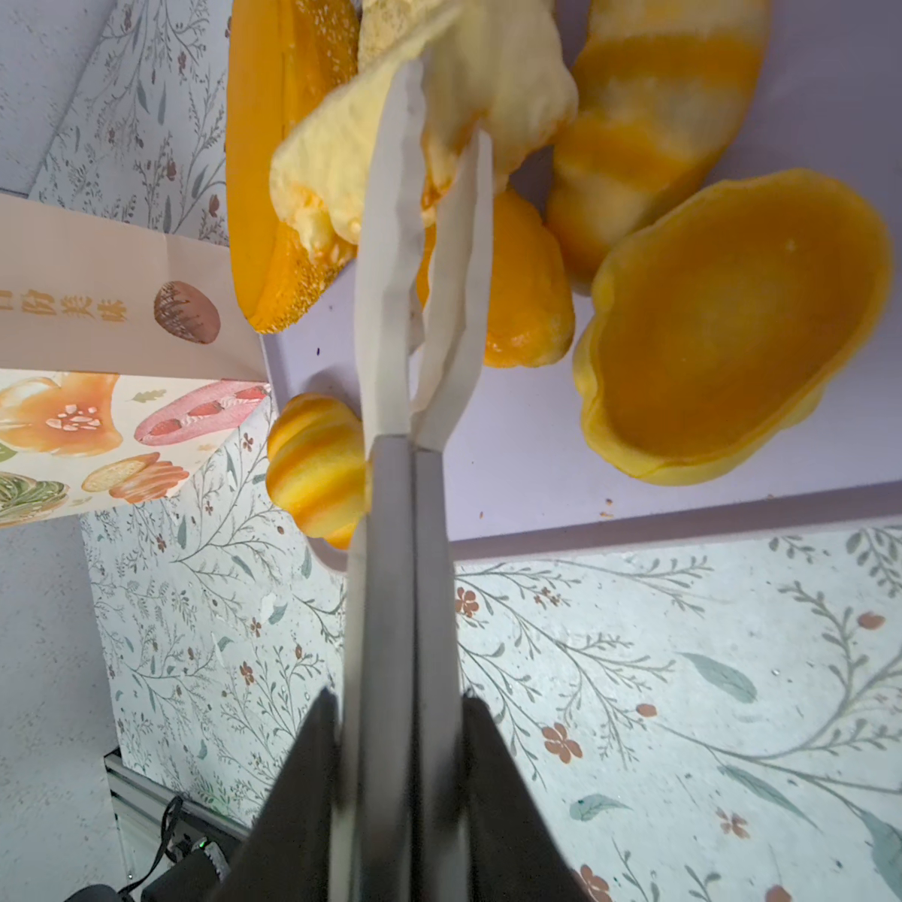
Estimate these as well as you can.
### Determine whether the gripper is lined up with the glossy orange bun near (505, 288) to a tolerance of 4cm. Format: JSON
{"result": false}

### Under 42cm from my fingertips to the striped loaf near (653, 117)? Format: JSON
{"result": true}

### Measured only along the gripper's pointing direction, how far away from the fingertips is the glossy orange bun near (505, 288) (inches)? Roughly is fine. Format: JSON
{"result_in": 5}

